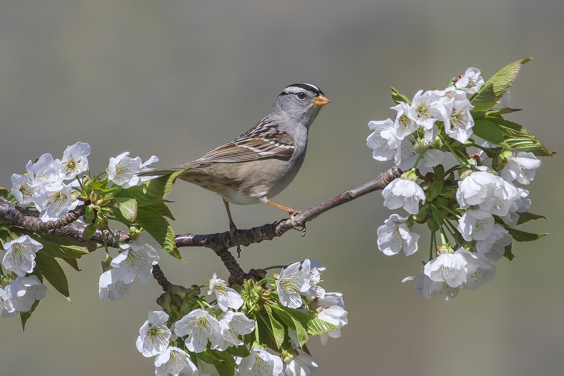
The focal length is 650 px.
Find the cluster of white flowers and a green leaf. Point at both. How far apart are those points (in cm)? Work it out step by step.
Cluster of white flowers: pixel (470, 192), depth ≈ 46.7 cm
Green leaf: pixel (519, 137), depth ≈ 49.9 cm
Gap in the image plane ≈ 6.3 cm
Depth gap = 49.9 - 46.7 = 3.2 cm
Distance = √(gap in the image plane² + depth gap²) = √(6.3² + 3.2²) = 7.1 cm
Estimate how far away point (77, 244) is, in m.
0.53
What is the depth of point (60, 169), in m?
0.49
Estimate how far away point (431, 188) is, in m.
0.49
